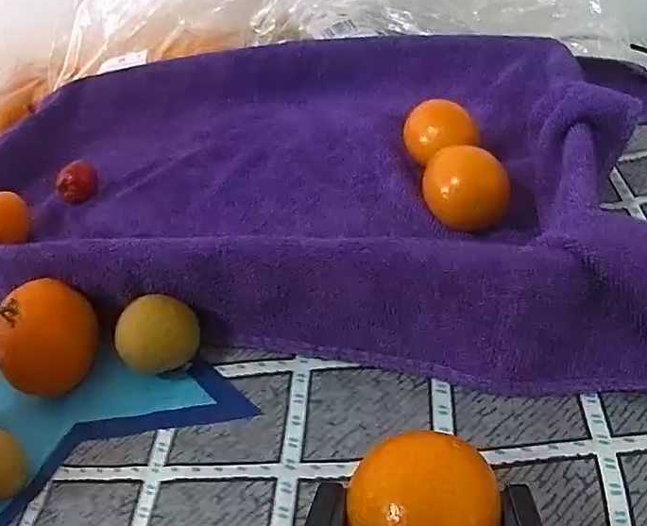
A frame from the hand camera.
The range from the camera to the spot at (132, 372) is 193 millimeters.
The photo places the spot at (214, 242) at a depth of 177 millimeters.
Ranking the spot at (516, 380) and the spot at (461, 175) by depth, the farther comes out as the spot at (461, 175).
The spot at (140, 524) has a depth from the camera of 144 millimeters.
